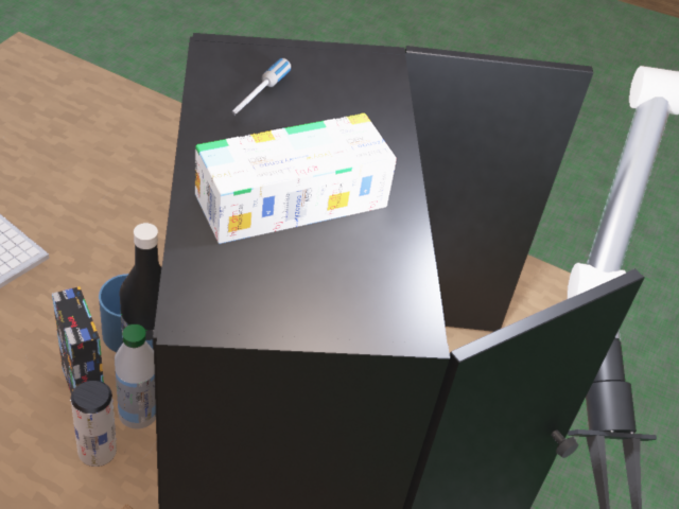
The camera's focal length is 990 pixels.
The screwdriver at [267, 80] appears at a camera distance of one hundred thirteen centimetres.
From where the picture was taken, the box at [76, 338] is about one hundred twenty-eight centimetres away.
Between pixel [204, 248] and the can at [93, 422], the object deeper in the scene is the can at [93, 422].
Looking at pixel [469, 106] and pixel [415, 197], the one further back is pixel [469, 106].
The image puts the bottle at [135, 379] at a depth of one hundred thirty-one centimetres.
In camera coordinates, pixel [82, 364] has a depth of one hundred thirty-one centimetres.
